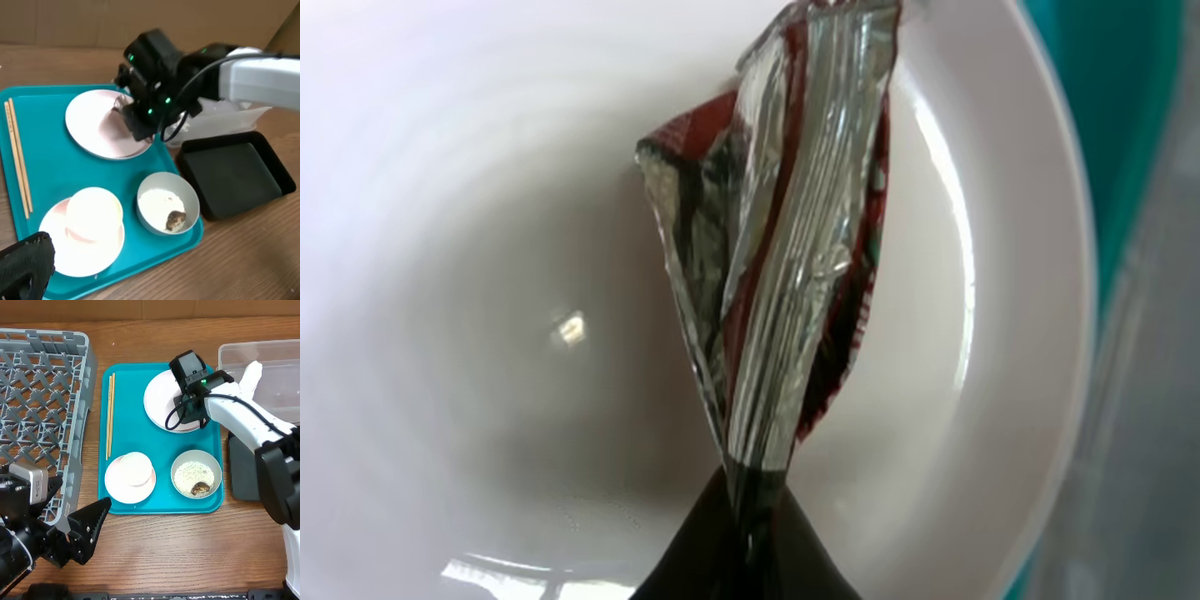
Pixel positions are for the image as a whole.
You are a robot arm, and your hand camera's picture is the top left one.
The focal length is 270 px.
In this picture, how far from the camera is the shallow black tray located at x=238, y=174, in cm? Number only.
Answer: 66.1
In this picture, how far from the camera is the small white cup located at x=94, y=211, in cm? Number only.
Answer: 38.1
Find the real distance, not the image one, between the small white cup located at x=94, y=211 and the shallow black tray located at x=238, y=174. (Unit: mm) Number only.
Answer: 381
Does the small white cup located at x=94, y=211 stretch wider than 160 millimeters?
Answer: no
